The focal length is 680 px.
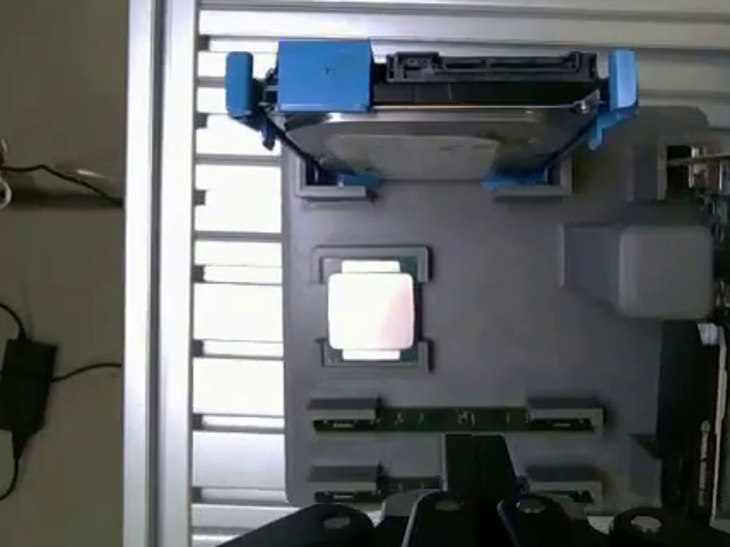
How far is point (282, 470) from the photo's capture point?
363 millimetres

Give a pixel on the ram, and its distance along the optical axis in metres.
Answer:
[426,419], 0.342 metres

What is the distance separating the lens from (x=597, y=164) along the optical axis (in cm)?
33.0

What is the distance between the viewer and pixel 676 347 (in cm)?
28.5

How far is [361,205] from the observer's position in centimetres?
34.3

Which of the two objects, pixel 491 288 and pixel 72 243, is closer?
pixel 491 288

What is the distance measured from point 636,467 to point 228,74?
268 millimetres

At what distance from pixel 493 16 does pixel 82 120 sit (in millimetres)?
1070

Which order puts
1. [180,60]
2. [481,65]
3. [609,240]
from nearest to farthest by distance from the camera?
[481,65]
[609,240]
[180,60]

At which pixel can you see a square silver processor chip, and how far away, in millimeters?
(373,313), 332 millimeters

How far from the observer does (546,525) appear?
103 mm

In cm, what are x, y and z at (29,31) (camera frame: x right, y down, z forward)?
(-60.1, -43.6, 124.8)

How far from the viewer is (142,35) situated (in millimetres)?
357

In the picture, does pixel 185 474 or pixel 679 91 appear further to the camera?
pixel 185 474

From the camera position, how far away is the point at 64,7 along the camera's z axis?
4.060 feet

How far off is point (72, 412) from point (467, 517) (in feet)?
4.296

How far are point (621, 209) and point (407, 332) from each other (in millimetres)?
124

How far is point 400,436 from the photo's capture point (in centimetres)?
34.8

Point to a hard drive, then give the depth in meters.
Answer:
(431,129), 0.207 meters

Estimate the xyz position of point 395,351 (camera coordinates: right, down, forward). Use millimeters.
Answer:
(16, 38, 334)
